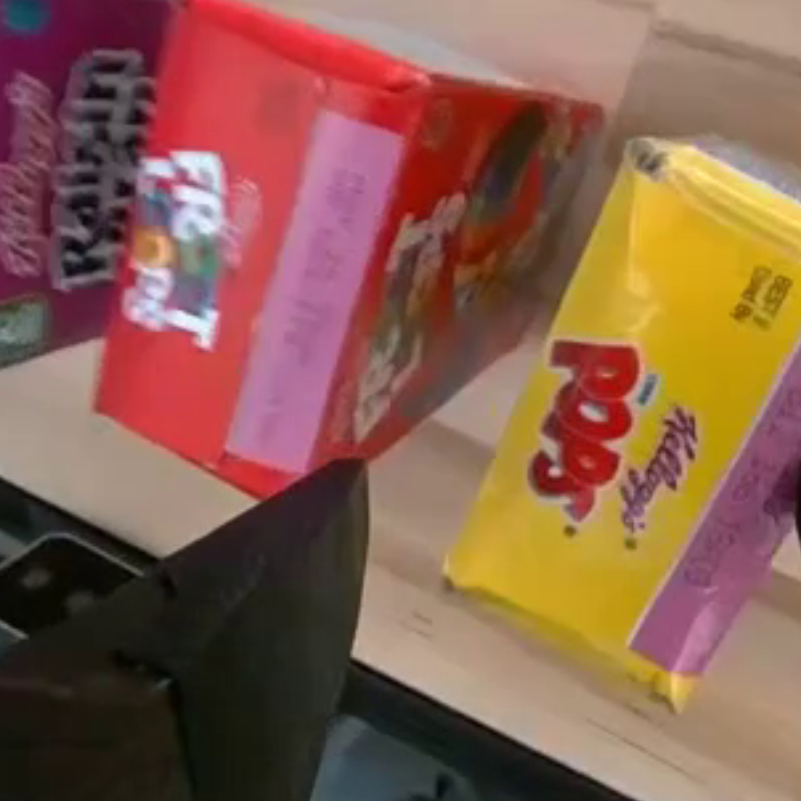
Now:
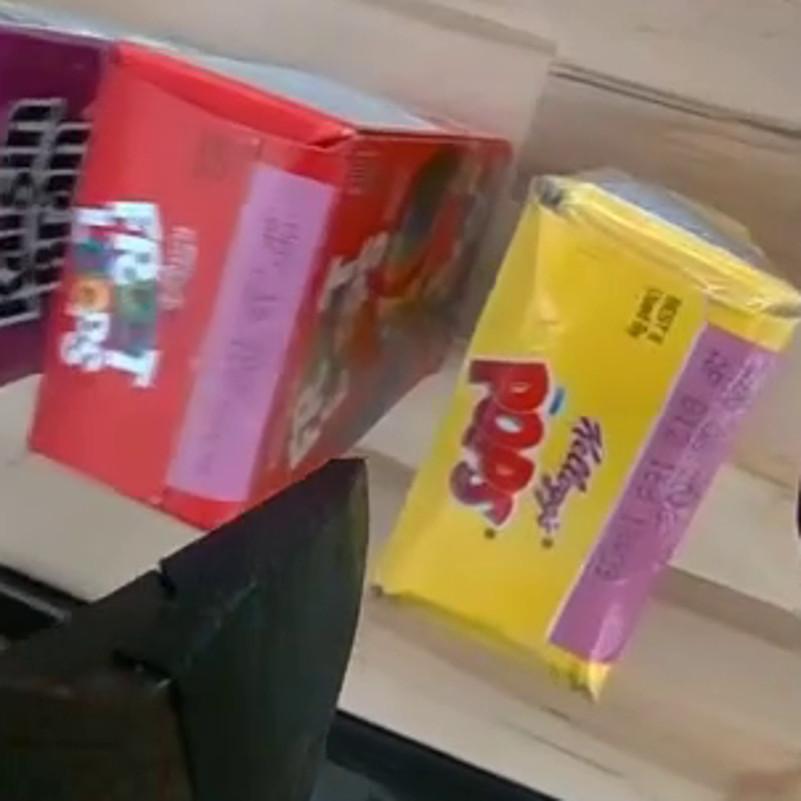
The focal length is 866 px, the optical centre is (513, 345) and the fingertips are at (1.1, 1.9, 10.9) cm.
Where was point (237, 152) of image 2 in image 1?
[304, 100]
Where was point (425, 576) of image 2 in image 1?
[498, 572]
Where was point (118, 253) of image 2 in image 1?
[180, 206]
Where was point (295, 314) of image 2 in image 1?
[362, 275]
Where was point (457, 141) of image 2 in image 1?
[543, 99]
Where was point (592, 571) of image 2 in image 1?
[680, 577]
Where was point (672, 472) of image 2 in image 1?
[775, 473]
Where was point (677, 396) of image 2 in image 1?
[784, 388]
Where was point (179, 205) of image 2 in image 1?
[243, 156]
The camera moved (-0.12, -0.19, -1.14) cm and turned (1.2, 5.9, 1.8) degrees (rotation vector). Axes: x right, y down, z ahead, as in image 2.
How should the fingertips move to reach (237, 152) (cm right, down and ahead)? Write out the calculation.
Same point in image 1: (304, 100)
Lens distortion: small
Without the rotation = (304, 100) rotated by (-1.2, -5.9, -1.8) degrees = (201, 120)
Shift in x = 201 - 237 = -36 px
Pixels from centre = 201 - 513 = -312 px
Depth = (focal length * move right - pixels from centre * move ahead) / shift = (866 * (-0.12) - (-312) * (-1.14)) / (-36) = (-103.92 - 355.68) / (-36) = -459.6 / (-36) = 12.8 cm
Right of the camera = (x - centre x) * depth / focal length = (237 - 513) * 12.8 / 866 = -4.1 cm
Down from the camera = (y - centre y) * depth / focal length = (152 - 345) * 12.8 / 866 = -2.9 cm
From the fingertips = (right, down, depth) - fingertips = (-4.1, -2.9, 12.8) - (1.1, 1.9, 10.9) = (-5.2, -4.8, 1.9) cm
Would the fingertips close on that exact spot? no
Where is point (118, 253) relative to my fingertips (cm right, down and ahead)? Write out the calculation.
Same point in image 1: (180, 206)
Lens distortion: small
Without the rotation = (180, 206) rotated by (-1.2, -5.9, -1.8) degrees = (70, 231)
Shift in x = 70 - 118 = -48 px
Pixels from centre = 70 - 513 = -443 px
Depth = (focal length * move right - pixels from centre * move ahead) / shift = (866 * (-0.12) - (-443) * (-1.14)) / (-48) = (-103.92 - 505.02) / (-48) = -608.94 / (-48) = 12.7 cm
Right of the camera = (x - centre x) * depth / focal length = (118 - 513) * 12.7 / 866 = -5.8 cm
Down from the camera = (y - centre y) * depth / focal length = (253 - 345) * 12.7 / 866 = -1.3 cm
From the fingertips = (right, down, depth) - fingertips = (-5.8, -1.3, 12.7) - (1.1, 1.9, 10.9) = (-6.9, -3.2, 1.8) cm
Would the fingertips close on that exact spot? no
